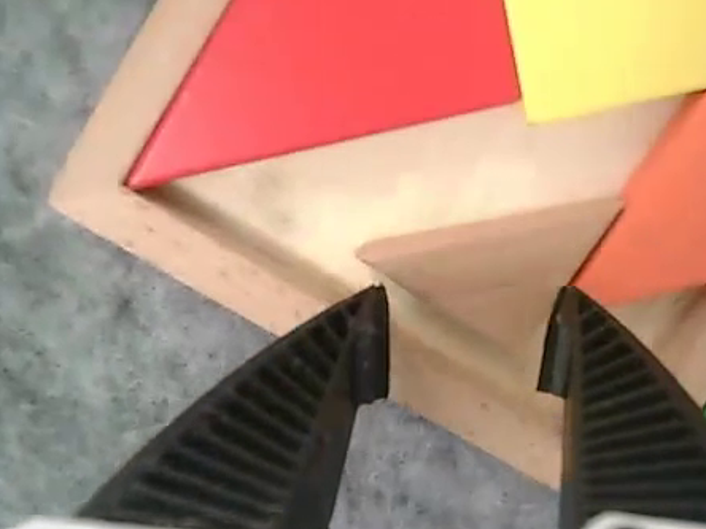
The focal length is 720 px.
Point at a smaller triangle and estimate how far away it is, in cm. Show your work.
Location: (492, 275)
Edges: (487, 220), (512, 355)
Span in pixels = √((512 − 487)² + (355 − 220)²) = 137 px
Actual span ≈ 2.8 cm
Depth = focal length × actual span / span in pixels = 720 × 2.8 / 137 = 14.7 cm
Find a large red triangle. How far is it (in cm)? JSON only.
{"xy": [364, 26], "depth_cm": 13.1}
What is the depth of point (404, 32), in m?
0.131
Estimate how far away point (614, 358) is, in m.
0.112
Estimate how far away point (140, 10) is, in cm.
13.2
